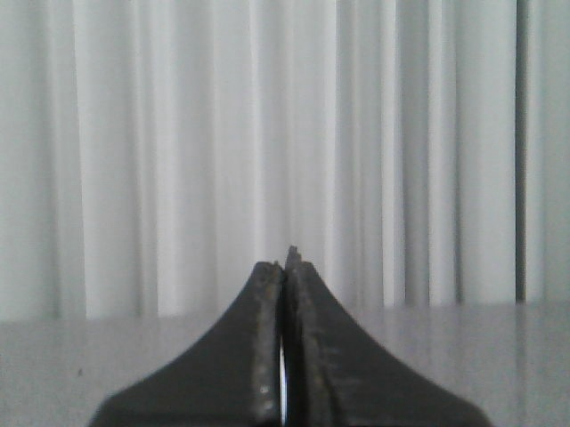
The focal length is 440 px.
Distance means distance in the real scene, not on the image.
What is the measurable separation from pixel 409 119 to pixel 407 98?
0.038 meters

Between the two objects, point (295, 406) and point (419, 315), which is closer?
point (295, 406)

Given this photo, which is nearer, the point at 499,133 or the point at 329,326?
the point at 329,326

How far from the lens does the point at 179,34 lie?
0.762 meters

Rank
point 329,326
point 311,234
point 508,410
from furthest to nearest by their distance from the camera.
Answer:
point 311,234 → point 508,410 → point 329,326

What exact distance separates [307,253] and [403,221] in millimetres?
187

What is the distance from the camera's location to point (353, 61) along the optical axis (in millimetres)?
782

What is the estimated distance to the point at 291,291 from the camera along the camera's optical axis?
0.373ft

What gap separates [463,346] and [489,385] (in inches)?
4.29

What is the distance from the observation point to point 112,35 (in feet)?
2.516

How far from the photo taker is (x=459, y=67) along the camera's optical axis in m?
0.798

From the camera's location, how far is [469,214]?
0.819m

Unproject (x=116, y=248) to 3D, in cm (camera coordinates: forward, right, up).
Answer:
(78.8, -30.4, -9.9)

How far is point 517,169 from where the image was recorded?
2.651 ft

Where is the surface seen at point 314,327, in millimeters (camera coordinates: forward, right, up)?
(85, 6, -26)

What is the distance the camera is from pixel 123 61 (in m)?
0.774

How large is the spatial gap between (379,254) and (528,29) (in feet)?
1.562

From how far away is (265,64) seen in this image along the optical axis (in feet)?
2.544

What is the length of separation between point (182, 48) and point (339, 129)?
1.018 ft

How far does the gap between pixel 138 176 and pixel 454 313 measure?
60.4 centimetres

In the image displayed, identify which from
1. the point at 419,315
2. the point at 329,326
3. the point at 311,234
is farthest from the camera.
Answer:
the point at 311,234

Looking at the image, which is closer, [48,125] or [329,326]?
[329,326]

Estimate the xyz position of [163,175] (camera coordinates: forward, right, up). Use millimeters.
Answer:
(770, -215, 32)
